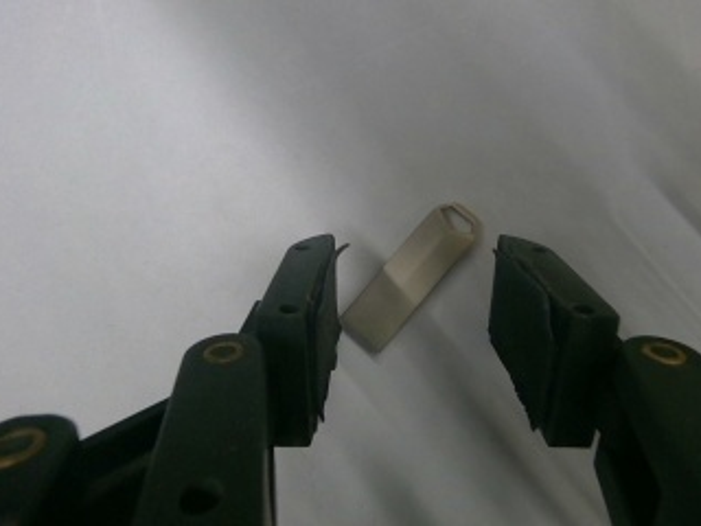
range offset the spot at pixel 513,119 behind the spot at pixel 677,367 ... 2.1 inches
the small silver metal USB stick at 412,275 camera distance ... 4.4 inches
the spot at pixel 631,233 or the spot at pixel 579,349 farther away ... the spot at pixel 631,233
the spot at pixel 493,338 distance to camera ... 4.3 inches
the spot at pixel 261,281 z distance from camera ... 4.6 inches
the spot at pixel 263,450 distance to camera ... 2.0 inches
